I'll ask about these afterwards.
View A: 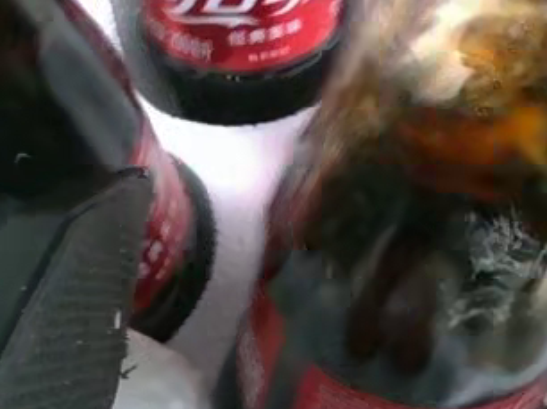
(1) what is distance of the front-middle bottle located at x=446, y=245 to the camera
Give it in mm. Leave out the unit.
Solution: 86
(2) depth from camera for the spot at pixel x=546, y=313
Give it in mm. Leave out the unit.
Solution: 94
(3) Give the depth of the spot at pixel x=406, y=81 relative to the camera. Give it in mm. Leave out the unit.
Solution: 80
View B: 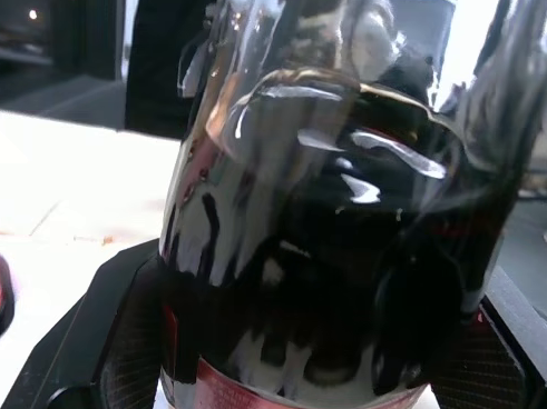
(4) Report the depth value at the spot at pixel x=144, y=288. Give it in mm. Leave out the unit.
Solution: 73
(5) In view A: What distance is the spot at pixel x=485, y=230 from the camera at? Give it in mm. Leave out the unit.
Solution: 85
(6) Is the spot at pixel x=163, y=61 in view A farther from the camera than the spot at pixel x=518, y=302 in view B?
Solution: yes
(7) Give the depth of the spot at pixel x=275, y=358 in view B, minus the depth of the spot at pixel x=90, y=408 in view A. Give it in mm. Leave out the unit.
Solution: -22
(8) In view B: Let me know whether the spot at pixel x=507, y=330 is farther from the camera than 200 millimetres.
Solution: no
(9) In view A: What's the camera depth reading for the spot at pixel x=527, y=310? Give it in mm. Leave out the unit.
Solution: 92
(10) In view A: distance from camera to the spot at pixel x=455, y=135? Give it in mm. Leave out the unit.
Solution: 80
